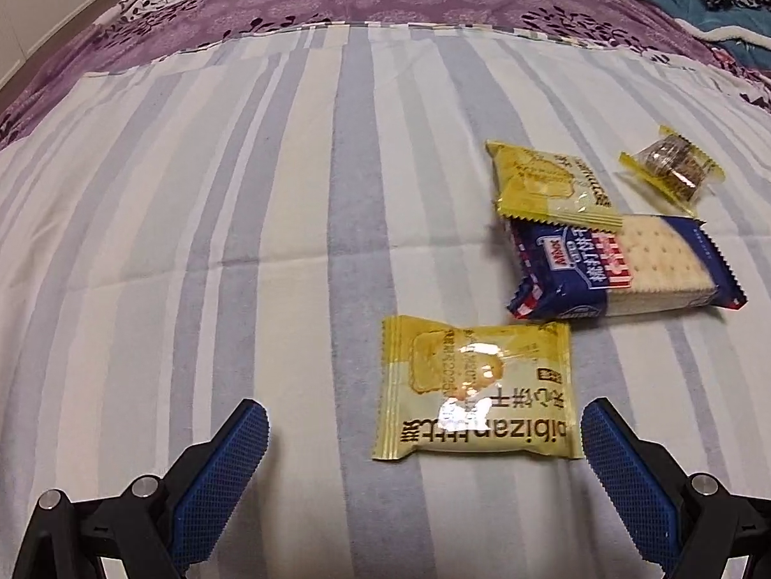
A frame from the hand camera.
Shifting my gaze from the yellow biscuit packet seen at (458, 389) to the blue cracker pack in this shot, do my eyes move left or right?
(A) left
(B) right
=> B
If you widened the canvas to add room next to the yellow biscuit packet seen at (458, 389) on the side away from the blue cracker pack, which edge would you extend, left or right?
(A) right
(B) left
=> B
